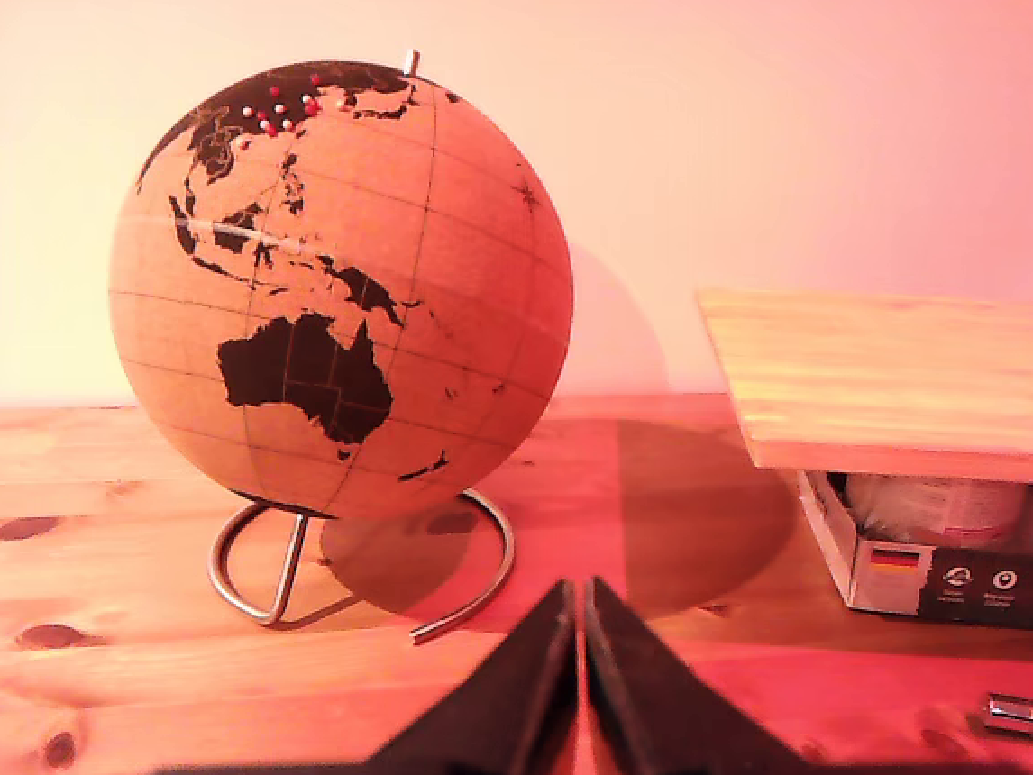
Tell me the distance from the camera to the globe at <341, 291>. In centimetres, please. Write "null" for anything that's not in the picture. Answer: roughly 34.7cm
